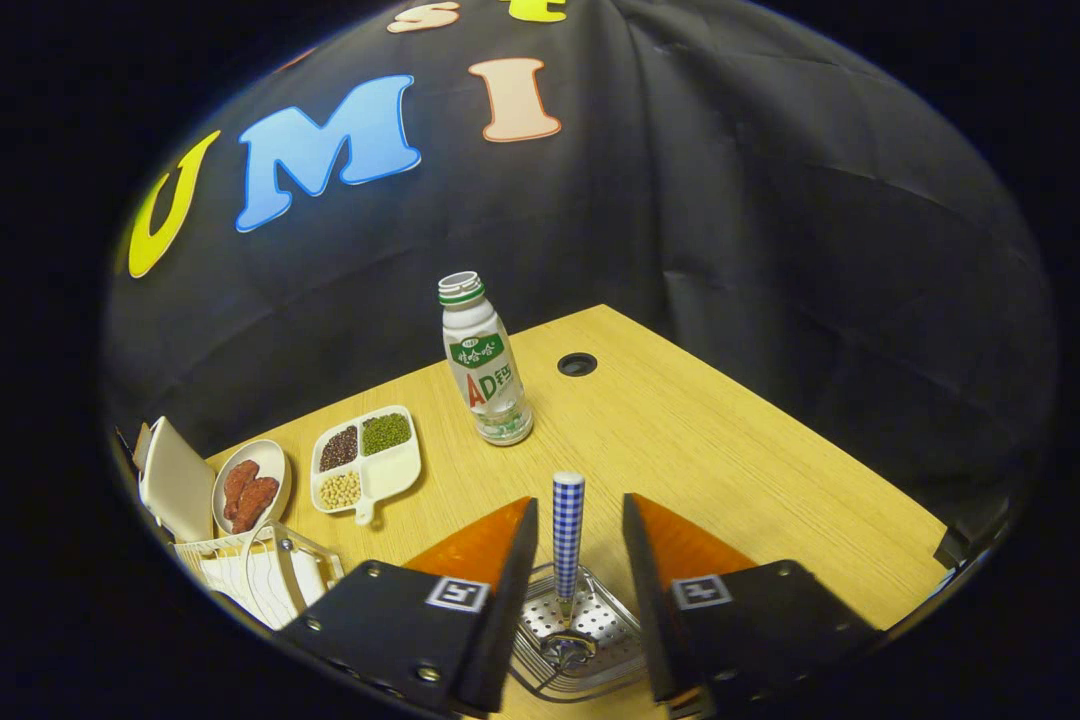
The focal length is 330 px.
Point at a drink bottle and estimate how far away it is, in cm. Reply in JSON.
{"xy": [485, 365], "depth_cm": 27.9}
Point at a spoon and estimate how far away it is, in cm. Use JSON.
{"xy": [566, 540], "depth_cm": 11.7}
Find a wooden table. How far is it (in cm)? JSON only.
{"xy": [736, 451], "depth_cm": 30.6}
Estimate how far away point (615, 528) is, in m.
0.252
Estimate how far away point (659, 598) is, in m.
0.066
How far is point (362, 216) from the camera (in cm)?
39.8
